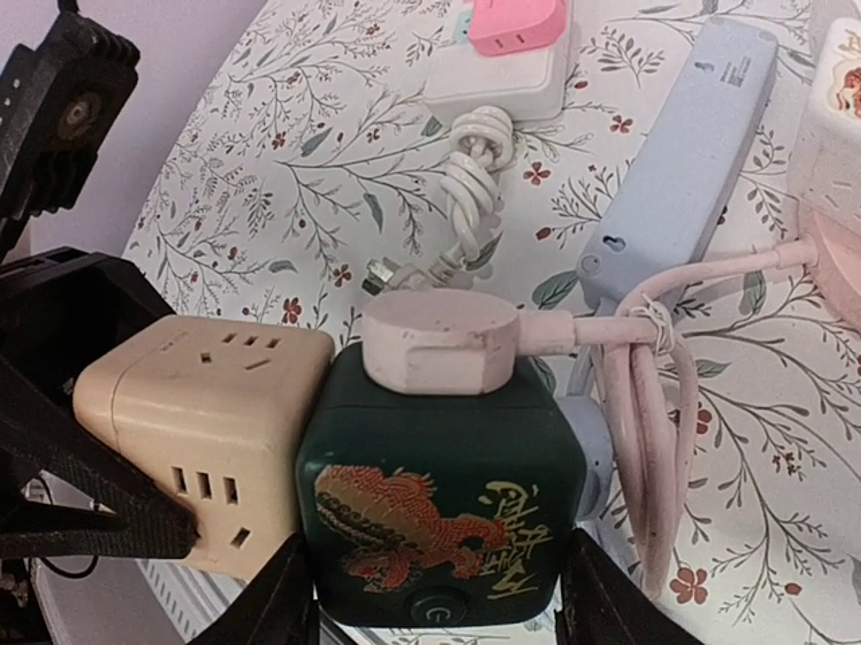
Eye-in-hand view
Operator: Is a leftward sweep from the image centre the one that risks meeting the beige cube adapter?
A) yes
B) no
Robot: A)
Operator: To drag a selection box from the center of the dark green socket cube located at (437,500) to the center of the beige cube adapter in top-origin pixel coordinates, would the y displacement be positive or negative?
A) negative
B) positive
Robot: A)
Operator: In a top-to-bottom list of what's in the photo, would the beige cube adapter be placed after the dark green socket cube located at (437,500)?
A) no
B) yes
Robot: A)
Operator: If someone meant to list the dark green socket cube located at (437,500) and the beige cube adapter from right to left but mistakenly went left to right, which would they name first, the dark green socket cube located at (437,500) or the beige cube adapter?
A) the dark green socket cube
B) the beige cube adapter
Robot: B)
